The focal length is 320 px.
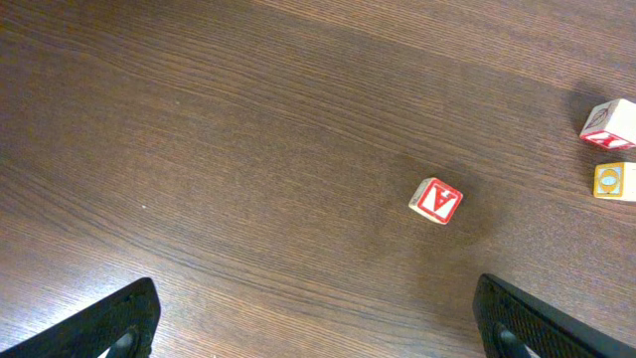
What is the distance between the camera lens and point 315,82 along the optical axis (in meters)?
0.32

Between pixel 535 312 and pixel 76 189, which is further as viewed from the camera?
pixel 76 189

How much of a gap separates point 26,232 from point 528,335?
42.1cm

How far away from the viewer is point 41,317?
1.029 ft

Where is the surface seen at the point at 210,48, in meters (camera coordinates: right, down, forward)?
(-0.109, -0.133, 0.323)

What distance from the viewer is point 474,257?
0.30m

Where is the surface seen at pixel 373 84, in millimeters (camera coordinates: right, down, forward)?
(53, -93, 312)

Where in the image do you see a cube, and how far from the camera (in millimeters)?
(436, 202), 271 millimeters

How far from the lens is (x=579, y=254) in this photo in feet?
0.95

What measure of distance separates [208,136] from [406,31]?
220mm

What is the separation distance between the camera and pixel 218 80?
12.61 inches

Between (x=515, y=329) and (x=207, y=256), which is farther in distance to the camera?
(x=207, y=256)

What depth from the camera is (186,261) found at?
1.017ft

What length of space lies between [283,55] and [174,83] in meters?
0.11

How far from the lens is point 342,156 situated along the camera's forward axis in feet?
1.01

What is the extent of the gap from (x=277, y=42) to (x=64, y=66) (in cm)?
22.4

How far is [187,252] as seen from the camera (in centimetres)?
31.1
